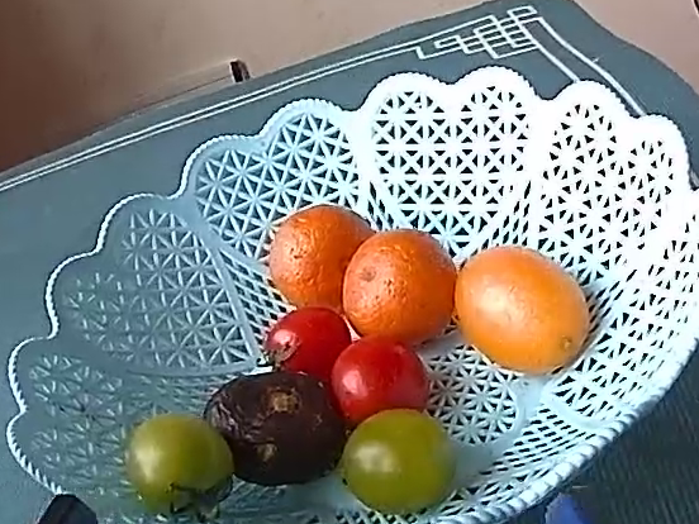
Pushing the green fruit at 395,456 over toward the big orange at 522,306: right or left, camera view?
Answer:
Right
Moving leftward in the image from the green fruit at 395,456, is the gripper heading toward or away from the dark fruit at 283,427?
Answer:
Toward
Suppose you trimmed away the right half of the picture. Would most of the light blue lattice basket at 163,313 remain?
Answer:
Yes
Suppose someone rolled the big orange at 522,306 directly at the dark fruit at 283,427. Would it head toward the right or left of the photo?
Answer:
Left
